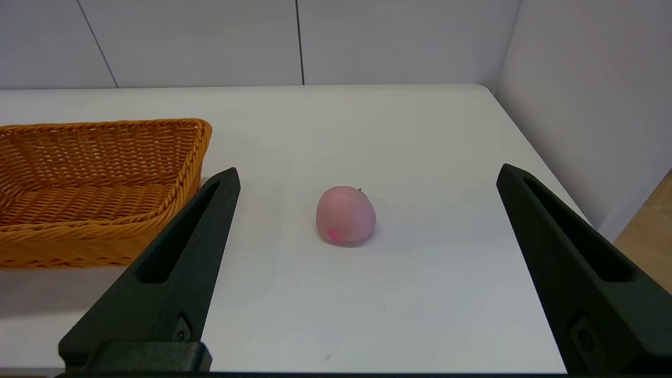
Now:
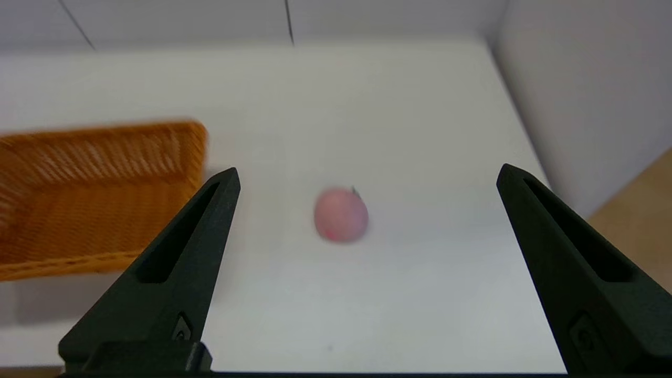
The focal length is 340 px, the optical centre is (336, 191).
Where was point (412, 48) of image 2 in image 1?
[418, 92]
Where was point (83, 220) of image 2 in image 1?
[65, 216]
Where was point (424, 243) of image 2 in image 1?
[440, 248]
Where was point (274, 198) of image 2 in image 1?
[274, 204]
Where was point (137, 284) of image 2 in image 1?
on the gripper
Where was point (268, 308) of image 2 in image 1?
[254, 309]
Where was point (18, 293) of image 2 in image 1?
out of view
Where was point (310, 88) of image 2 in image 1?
[318, 119]
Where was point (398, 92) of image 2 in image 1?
[405, 122]
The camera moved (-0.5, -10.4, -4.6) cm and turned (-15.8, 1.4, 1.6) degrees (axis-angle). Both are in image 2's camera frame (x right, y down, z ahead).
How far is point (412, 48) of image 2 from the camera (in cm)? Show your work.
In image 1: (418, 92)
Lens distortion: small
Without the rotation = (418, 92) rotated by (15.8, -1.4, -1.6) degrees = (415, -23)
Shift in y = -23 - 48 = -71 px
Pixels from centre = -23 - 191 = -214 px
Depth = (focal length * move down - pixels from centre * move ahead) / shift = (340 * (-10.4) - (-214) * (-4.6)) / (-71) = (-3536 - 984.4) / (-71) = -4520.4 / (-71) = 63.7 cm
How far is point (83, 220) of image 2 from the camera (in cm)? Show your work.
In image 1: (65, 216)
Lens distortion: small
Without the rotation = (65, 216) rotated by (15.8, -1.4, -1.6) degrees = (46, 129)
Shift in y = 129 - 220 = -91 px
Pixels from centre = 129 - 191 = -62 px
Depth = (focal length * move down - pixels from centre * move ahead) / shift = (340 * (-10.4) - (-62) * (-4.6)) / (-91) = (-3536 - 285.2) / (-91) = -3821.2 / (-91) = 42.0 cm
